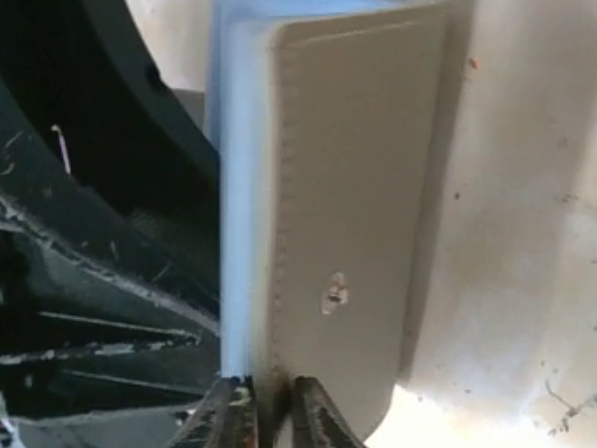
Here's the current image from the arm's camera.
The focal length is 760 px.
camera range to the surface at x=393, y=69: 158 millimetres
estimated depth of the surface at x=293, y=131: 130 millimetres
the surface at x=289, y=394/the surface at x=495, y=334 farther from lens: the surface at x=495, y=334
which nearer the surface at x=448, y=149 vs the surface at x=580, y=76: the surface at x=580, y=76
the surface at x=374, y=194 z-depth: 164 millimetres
